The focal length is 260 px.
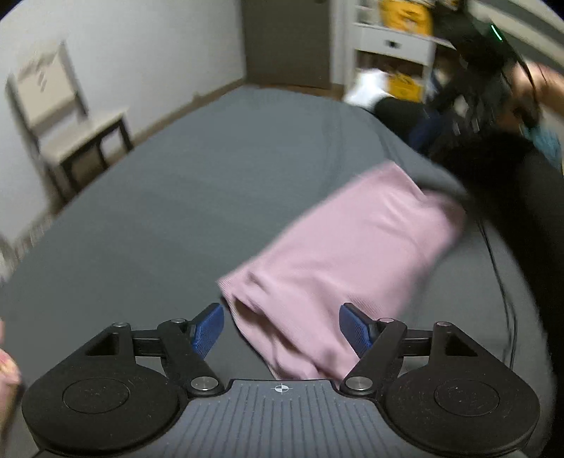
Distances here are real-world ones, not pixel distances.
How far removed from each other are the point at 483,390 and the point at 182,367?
8.5cm

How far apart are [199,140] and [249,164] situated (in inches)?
7.18

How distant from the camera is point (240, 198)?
0.427m

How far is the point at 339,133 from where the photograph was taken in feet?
1.779

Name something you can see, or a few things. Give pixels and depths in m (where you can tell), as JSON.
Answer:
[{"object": "pink garment", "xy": [352, 254]}, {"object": "grey bed", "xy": [176, 211], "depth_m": 0.419}]

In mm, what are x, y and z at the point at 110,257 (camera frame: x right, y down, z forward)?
(-278, 19, 363)

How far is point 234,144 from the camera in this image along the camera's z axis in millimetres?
543

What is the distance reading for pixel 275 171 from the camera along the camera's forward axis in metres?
0.468

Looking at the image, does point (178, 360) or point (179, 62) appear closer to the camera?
point (178, 360)

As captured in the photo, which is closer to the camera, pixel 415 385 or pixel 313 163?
pixel 415 385

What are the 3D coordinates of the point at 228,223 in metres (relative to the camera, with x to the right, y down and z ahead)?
(-0.080, -0.034, 0.392)

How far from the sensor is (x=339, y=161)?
1.539 ft

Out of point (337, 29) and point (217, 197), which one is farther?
point (337, 29)

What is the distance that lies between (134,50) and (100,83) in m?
0.316

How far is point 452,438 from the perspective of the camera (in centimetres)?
3.6

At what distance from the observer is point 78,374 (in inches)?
2.01

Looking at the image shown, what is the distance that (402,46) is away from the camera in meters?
1.250

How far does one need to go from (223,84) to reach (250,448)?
2.509 meters
